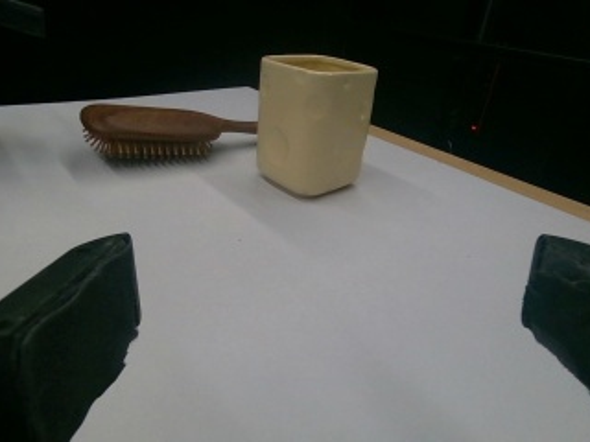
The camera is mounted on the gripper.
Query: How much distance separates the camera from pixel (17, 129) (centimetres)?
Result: 43.9 cm
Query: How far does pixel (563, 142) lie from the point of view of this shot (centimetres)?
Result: 145.3 cm
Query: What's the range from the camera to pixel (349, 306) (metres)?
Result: 0.243 m
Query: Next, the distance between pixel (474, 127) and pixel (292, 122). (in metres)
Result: 1.903 m
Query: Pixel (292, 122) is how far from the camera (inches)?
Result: 13.0 in
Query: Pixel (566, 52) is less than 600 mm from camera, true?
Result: nope
